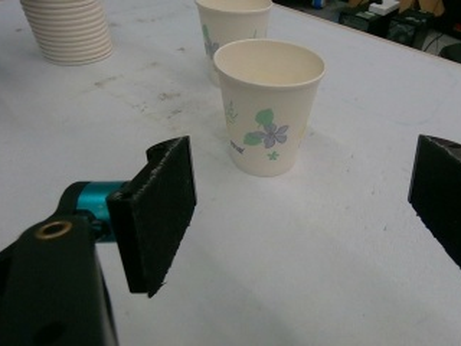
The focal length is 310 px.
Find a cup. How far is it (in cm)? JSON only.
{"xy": [270, 69], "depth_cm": 23.5}
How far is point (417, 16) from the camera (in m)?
1.638
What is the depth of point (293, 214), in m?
0.215
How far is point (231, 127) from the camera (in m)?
0.221
